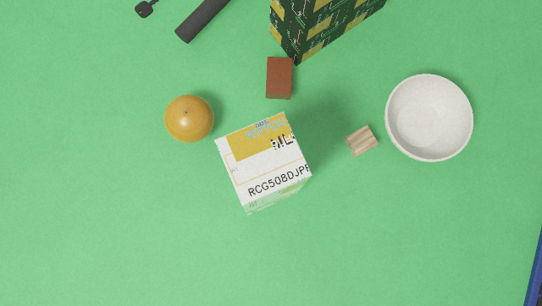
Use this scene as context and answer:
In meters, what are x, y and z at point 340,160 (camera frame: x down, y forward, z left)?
(0.010, 0.643, -0.094)

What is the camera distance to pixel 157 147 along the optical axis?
64.0cm

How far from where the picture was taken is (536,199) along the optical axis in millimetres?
640

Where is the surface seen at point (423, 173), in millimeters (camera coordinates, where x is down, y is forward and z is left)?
(28, 642, -209)

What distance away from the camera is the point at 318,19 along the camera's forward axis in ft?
1.786

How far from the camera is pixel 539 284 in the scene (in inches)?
23.86

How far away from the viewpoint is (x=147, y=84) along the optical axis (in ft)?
2.147

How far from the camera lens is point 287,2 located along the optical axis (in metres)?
0.535

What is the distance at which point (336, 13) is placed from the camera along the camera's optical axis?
1.868ft

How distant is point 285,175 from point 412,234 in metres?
0.279

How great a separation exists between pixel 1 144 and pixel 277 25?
0.386 m

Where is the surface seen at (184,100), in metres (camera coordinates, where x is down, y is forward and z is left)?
(-0.066, 0.597, 0.107)

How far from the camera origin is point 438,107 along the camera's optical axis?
65.0 centimetres

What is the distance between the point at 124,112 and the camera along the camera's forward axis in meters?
0.647
